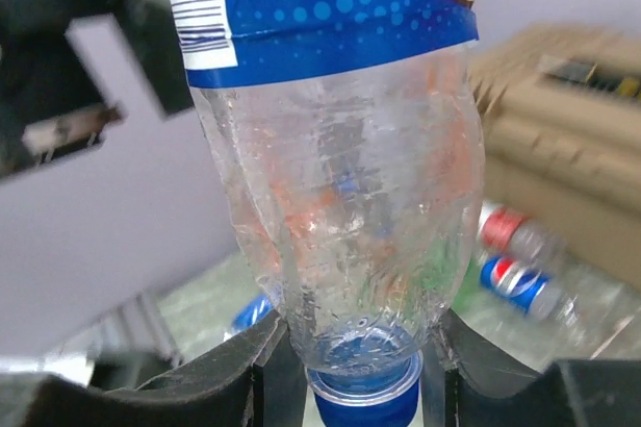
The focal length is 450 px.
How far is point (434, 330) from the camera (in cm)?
10.3
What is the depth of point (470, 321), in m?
0.552
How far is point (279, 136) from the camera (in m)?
0.075
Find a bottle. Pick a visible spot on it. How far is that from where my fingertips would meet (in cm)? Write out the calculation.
Where the fingertips would meet: at (368, 300), depth: about 14.9 cm
Bottle: at (514, 234), depth: about 55.5 cm
Ahead = object depth - fingertip depth = 55.5 - 14.9 = 40.6 cm
Right of the fingertips: about 16.4 cm
Down from the fingertips: about -3.0 cm
Straight-line distance = sqrt(ahead^2 + right^2 + down^2) = sqrt(40.6^2 + 16.4^2 + (-3.0)^2) = 43.9 cm
